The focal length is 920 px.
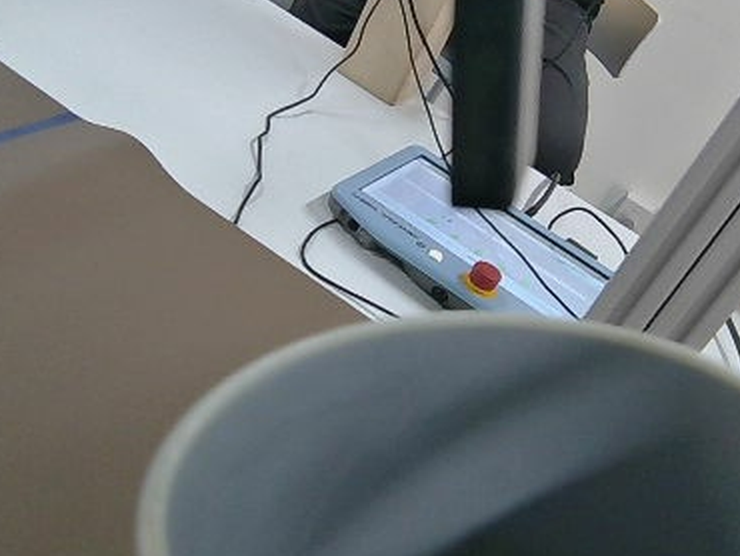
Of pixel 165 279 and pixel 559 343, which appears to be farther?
pixel 165 279

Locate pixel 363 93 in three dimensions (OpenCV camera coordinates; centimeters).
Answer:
(-0.9, -24.1, 119.3)

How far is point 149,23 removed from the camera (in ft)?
3.554

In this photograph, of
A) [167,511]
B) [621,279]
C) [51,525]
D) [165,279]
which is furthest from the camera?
[165,279]

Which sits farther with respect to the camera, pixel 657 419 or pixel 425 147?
pixel 425 147

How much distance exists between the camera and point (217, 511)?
121 mm

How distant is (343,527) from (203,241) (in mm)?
479

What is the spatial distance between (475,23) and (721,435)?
118 millimetres

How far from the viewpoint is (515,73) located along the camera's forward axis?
20.9cm

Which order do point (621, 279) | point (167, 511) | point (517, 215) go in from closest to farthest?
point (167, 511), point (621, 279), point (517, 215)

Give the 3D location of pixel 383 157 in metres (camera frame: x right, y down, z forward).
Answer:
(0.015, -0.141, 1.067)

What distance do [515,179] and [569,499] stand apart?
3.82 inches

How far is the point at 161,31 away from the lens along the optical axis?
42.71 inches

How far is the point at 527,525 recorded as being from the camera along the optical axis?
14.6 cm

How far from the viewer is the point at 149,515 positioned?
10.7cm

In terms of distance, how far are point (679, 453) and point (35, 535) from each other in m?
0.328

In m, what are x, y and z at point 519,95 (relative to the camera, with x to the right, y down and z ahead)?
(0.035, -0.043, 0.212)

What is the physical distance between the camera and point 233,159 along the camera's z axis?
0.919 metres

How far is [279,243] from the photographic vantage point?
2.747 feet

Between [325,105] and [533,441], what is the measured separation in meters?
1.004

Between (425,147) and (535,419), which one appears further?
(425,147)

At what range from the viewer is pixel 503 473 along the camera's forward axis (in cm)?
14.5

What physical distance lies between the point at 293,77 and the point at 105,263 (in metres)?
0.645
